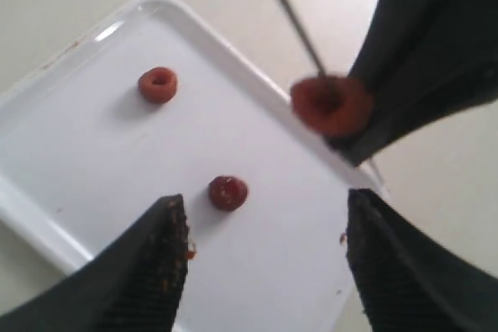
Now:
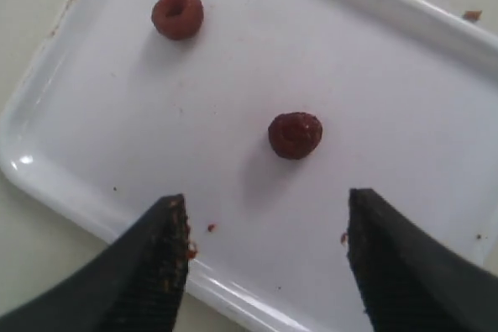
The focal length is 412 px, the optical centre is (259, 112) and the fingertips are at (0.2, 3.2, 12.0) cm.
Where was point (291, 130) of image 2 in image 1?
[230, 187]
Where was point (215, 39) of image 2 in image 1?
[178, 110]
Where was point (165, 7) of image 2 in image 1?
[154, 77]
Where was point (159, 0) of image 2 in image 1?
[149, 70]
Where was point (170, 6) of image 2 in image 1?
[157, 77]
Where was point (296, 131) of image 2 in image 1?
[233, 188]
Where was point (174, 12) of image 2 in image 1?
[158, 82]
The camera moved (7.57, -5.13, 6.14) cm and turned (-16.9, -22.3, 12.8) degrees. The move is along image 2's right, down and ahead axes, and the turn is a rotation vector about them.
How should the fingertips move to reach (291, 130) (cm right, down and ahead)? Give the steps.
In image 1: (230, 187)
Lens distortion: small
With the camera's turn undone = (230, 187) rotated by (16.9, 22.3, -12.8) degrees = (399, 51)
Disparity in x = 399 - 291 = 108 px
Pixels from centre = 399 - 259 = 140 px
Depth = (focal length * move right - pixels from centre * move ahead) / disparity = (412 * 7.57 - 140 * 6.14) / 108 = (3118.84 - 859.6) / 108 = 2259.24 / 108 = 20.9 cm
Right of the camera = (x - centre x) * depth / focal length = (291 - 259) * 20.9 / 412 = 1.6 cm
Down from the camera = (y - centre y) * depth / focal length = (130 - 112) * 20.9 / 412 = 0.9 cm
From the fingertips = (right, down, depth) - fingertips = (1.6, 0.9, 20.9) - (0.2, 3.2, 12.0) = (1.4, -2.3, 8.9) cm
Would closing now pinch that exact spot? no
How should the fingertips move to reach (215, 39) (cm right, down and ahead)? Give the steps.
In image 1: (178, 110)
Lens distortion: small
With the camera's turn undone = (178, 110) rotated by (16.9, 22.3, -12.8) degrees = (328, -15)
Disparity in x = 328 - 215 = 113 px
Pixels from centre = 328 - 259 = 69 px
Depth = (focal length * move right - pixels from centre * move ahead) / disparity = (412 * 7.57 - 69 * 6.14) / 113 = (3118.84 - 423.66) / 113 = 2695.18 / 113 = 23.9 cm
Right of the camera = (x - centre x) * depth / focal length = (215 - 259) * 23.9 / 412 = -2.6 cm
Down from the camera = (y - centre y) * depth / focal length = (39 - 112) * 23.9 / 412 = -4.2 cm
From the fingertips = (right, down, depth) - fingertips = (-2.6, -4.2, 23.9) - (0.2, 3.2, 12.0) = (-2.8, -7.4, 11.9) cm
Would closing now pinch that exact spot? no
